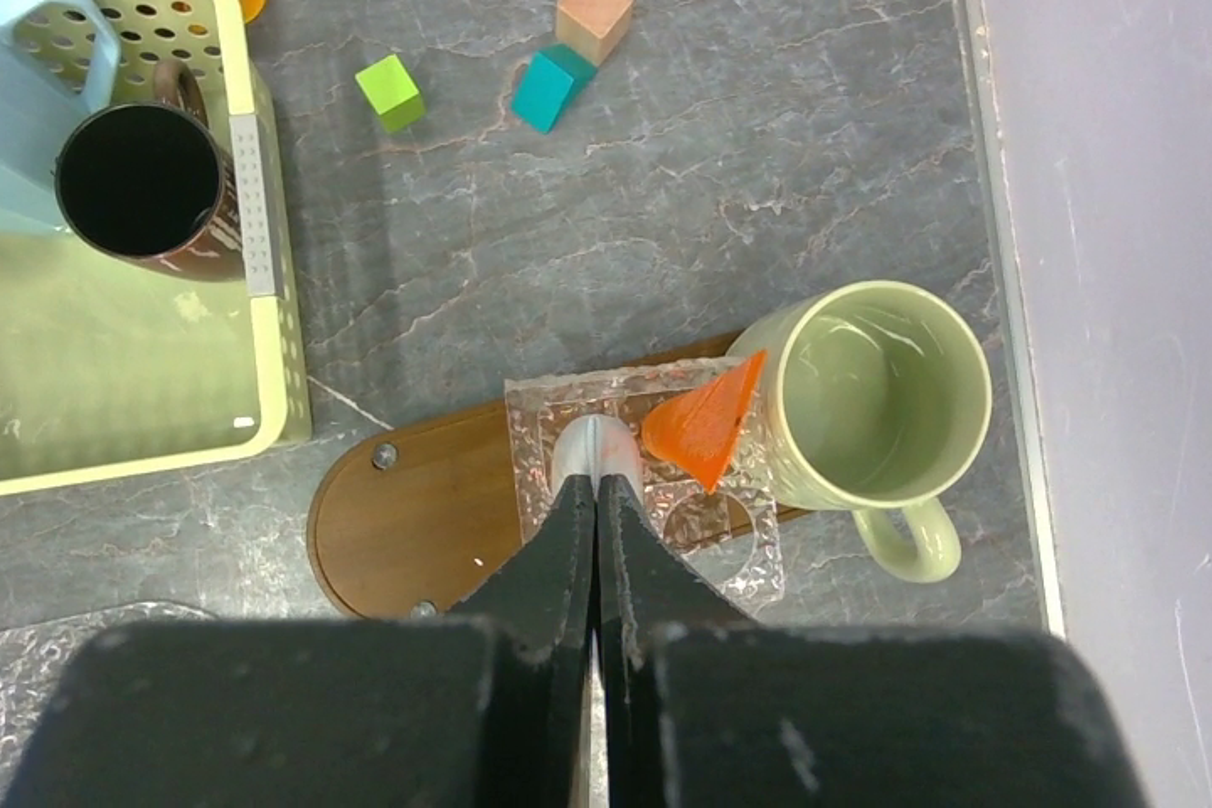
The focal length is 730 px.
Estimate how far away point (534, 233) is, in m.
0.396
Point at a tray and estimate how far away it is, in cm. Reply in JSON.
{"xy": [116, 371], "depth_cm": 36.8}
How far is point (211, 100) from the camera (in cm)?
36.4
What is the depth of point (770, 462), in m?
0.309
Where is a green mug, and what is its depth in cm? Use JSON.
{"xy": [874, 386], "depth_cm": 37.2}
